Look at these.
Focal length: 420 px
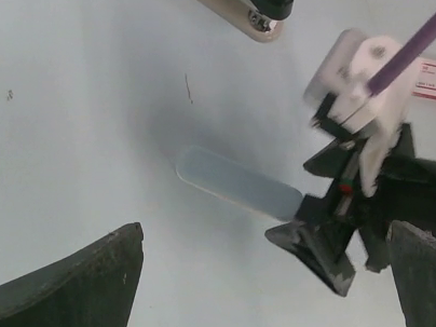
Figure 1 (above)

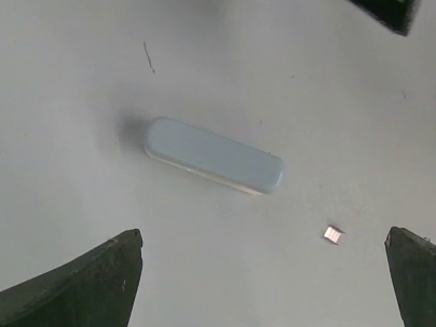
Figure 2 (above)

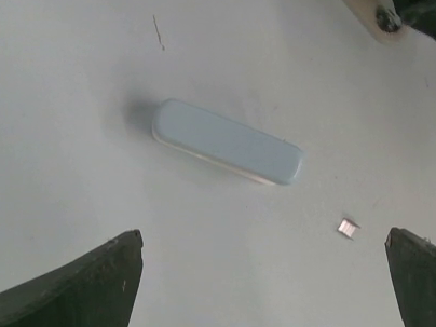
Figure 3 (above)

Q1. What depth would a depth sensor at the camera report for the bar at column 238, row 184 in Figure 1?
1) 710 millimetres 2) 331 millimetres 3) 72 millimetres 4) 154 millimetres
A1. 2

